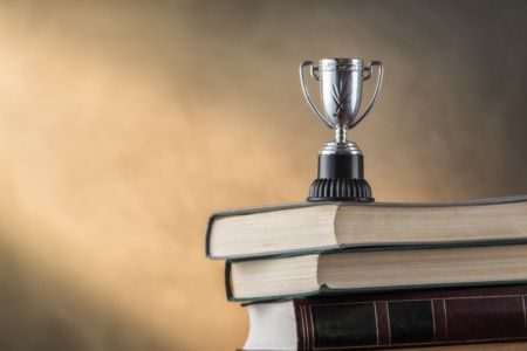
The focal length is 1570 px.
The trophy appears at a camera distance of 47.0 inches.
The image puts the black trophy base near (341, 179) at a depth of 44.8 inches.
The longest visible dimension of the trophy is 4.2 inches.
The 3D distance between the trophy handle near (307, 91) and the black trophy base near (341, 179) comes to 5.0 inches.
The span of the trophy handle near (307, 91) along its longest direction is 2.1 inches.
